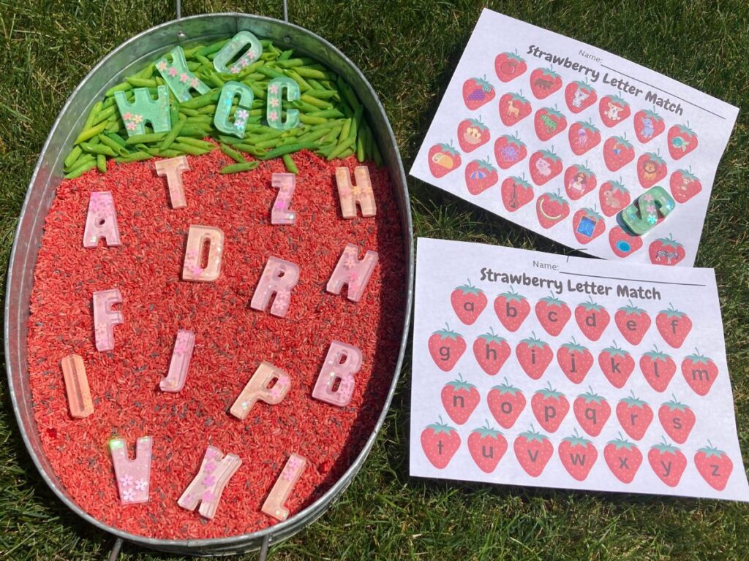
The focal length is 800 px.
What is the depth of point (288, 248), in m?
0.720
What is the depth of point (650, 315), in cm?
74.9
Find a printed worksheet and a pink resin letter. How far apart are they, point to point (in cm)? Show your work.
Printed worksheet: at (576, 144), depth: about 77.9 cm
Pink resin letter: at (210, 481), depth: about 66.1 cm
Difference in the image plane: about 44.7 cm
Depth difference = 77.9 - 66.1 = 11.8 cm
Total distance = sqrt(difference in the image plane^2 + depth difference^2) = sqrt(44.7^2 + 11.8^2) = 46.2 cm
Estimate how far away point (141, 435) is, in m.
0.677
